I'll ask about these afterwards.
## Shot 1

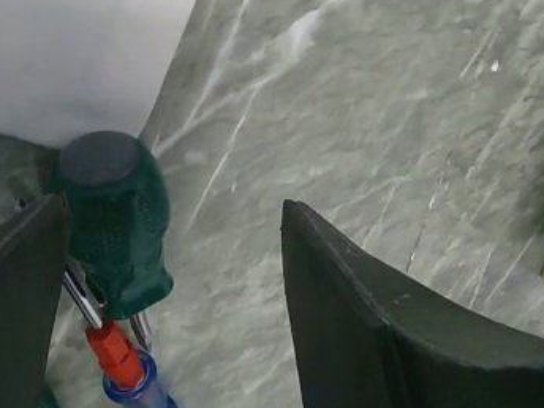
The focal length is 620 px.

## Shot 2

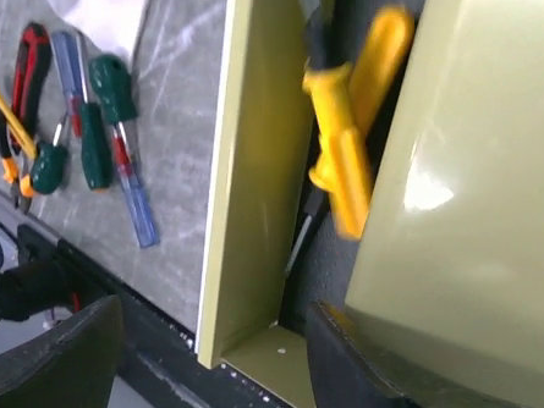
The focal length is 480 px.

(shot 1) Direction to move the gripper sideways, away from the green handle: right.
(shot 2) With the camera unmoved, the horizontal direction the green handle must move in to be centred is right.
